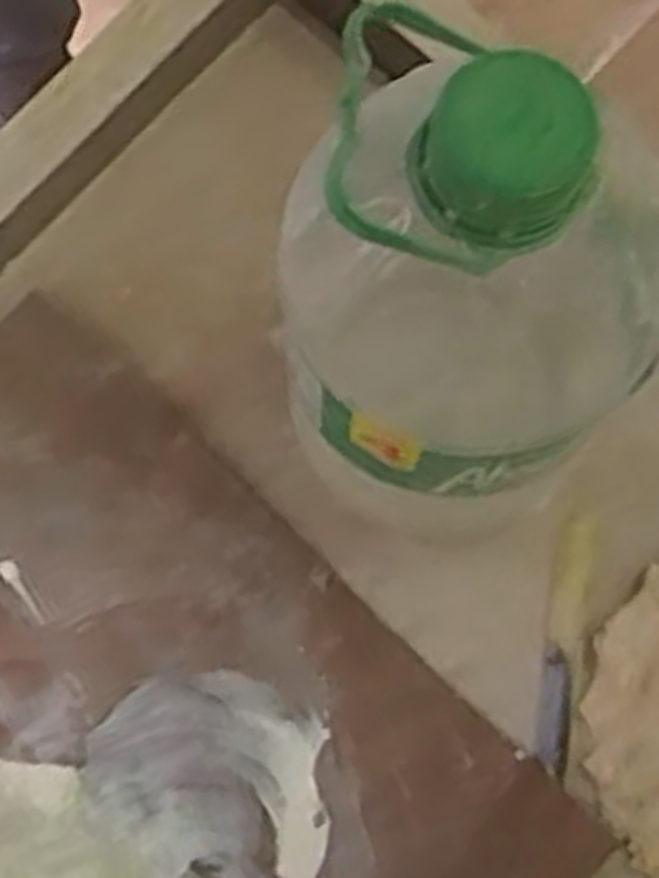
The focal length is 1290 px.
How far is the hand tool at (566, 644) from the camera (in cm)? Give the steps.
Edges: (579, 510), (553, 776)
Physical span parallel to the image plane ≈ 13.6 cm
Apparent span = √((579 − 553)² + (776 − 510)²) = 267 px
Depth = focal length × physical span ÷ apparent span = 1290 × 13.6 ÷ 267 = 65.7 cm
